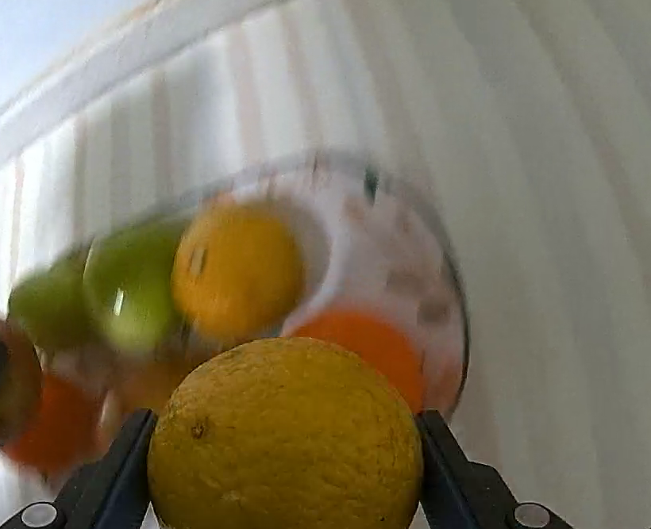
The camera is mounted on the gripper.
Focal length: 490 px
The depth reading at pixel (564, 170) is 20 centimetres.
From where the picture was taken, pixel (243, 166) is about 26 centimetres away.
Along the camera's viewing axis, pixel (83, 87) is 31 centimetres out.
